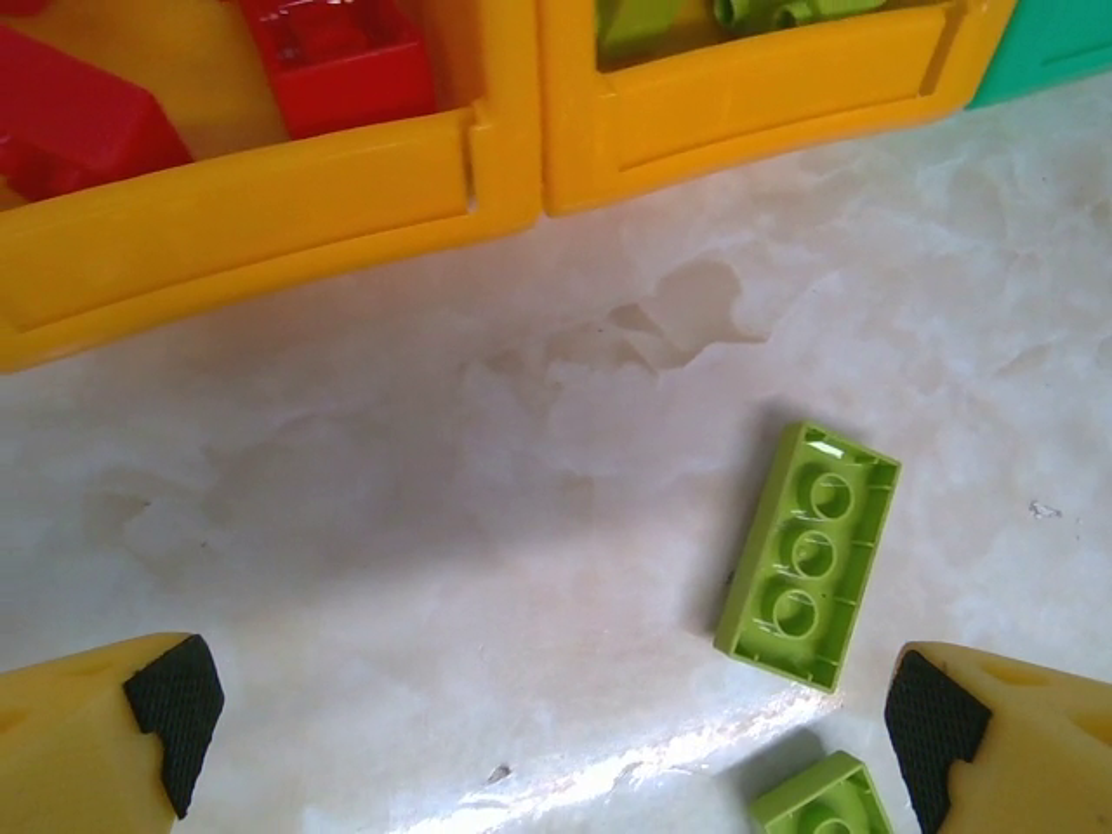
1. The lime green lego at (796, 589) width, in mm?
33 millimeters
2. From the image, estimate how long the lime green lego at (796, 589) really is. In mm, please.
63 millimeters
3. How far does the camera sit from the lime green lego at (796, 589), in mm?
174 millimeters
